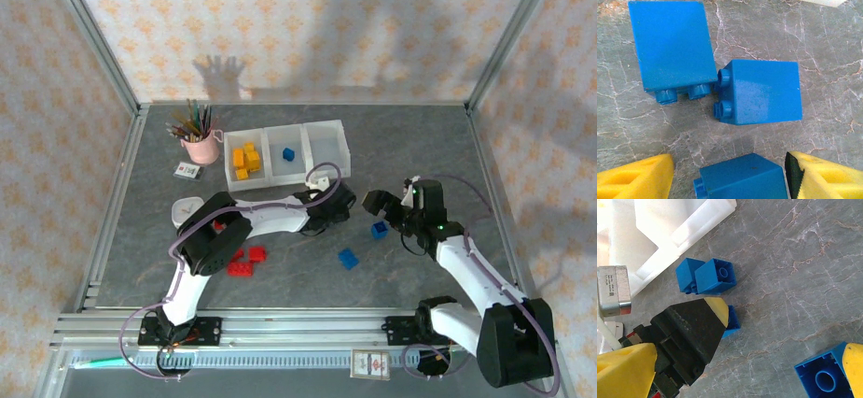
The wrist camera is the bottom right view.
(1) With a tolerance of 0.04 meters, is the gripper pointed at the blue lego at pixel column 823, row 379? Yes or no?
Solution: No
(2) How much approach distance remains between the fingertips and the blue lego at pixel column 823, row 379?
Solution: Something like 1.6 centimeters.
